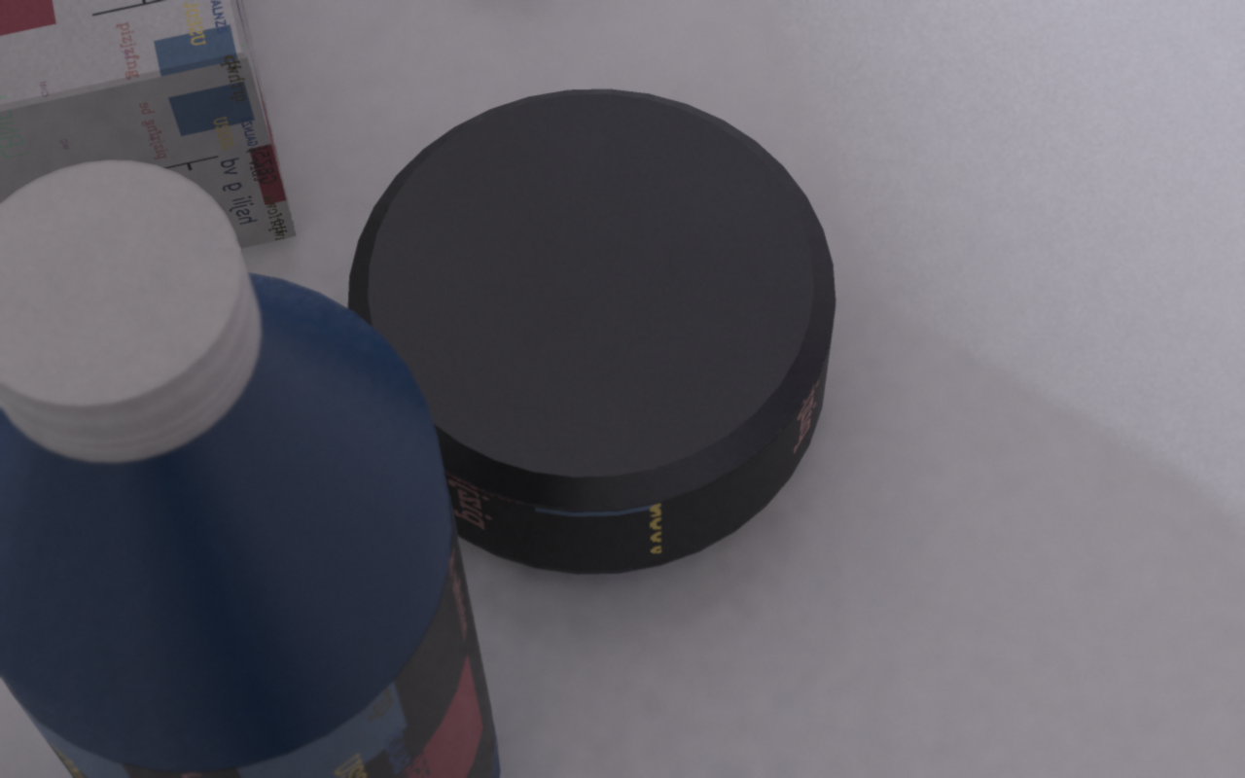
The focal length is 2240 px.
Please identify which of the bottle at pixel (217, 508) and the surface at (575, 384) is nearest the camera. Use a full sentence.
Of the bottle at pixel (217, 508) and the surface at (575, 384), the one in front from the camera's view is the bottle at pixel (217, 508).
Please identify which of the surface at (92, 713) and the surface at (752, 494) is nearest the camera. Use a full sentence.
Of the surface at (92, 713) and the surface at (752, 494), the one in front from the camera's view is the surface at (92, 713).
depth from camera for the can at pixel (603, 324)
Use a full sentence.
By my estimate, the can at pixel (603, 324) is 0.381m from the camera.
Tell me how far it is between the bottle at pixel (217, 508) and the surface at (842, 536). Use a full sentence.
distance from the bottle at pixel (217, 508) to the surface at (842, 536) is roughly 0.173m
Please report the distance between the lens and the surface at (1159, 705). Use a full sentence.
From where the picture was taken, the surface at (1159, 705) is about 0.384m away.
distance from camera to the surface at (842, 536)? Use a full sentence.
The surface at (842, 536) has a depth from the camera of 0.400m.
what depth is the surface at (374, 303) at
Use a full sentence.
From the viewpoint of this photo, the surface at (374, 303) is 0.384m away.
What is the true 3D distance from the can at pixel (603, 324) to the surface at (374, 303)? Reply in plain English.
Straight-line distance, the can at pixel (603, 324) to the surface at (374, 303): 0.040m.
